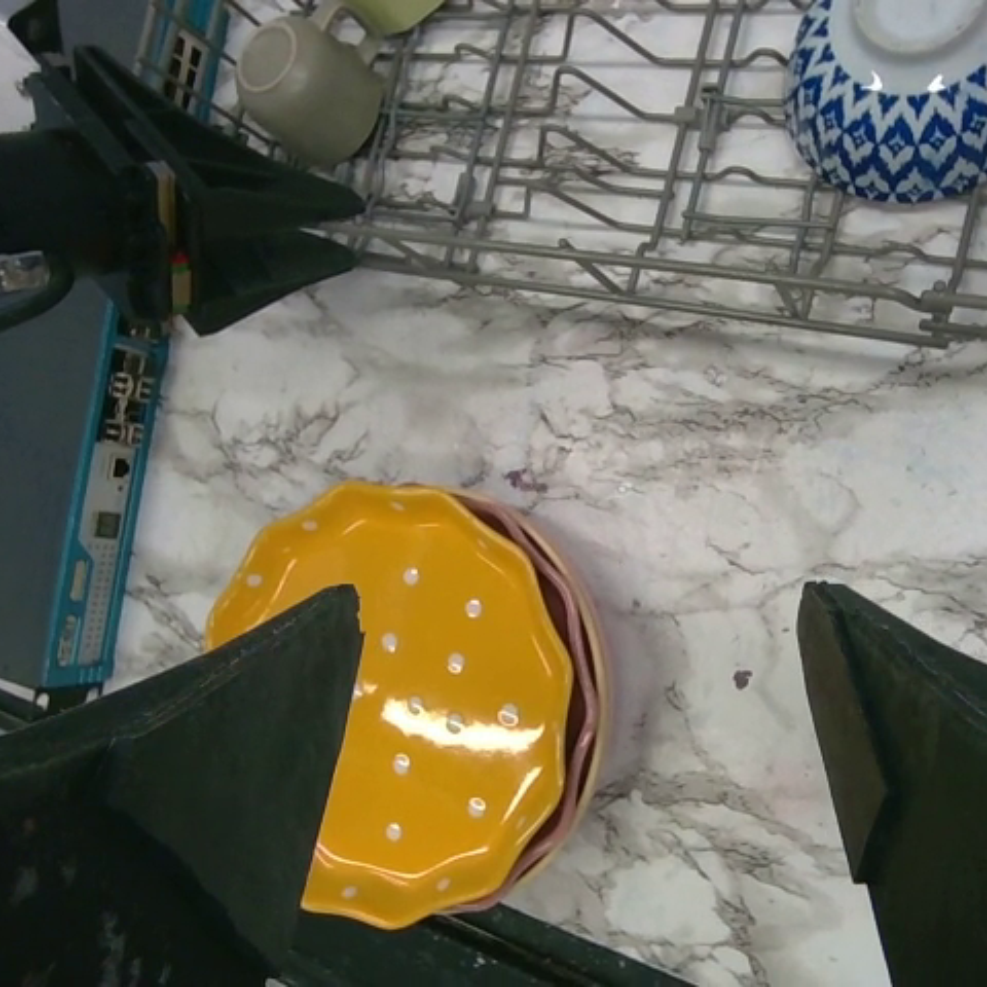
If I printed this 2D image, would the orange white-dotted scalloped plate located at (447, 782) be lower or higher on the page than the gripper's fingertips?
Lower
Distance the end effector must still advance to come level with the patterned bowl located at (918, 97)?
9.4 in
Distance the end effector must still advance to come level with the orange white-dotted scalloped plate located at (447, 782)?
2.2 in
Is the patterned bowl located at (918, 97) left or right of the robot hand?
Right
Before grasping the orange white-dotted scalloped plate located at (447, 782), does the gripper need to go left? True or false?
True
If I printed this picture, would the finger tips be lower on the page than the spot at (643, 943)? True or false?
False
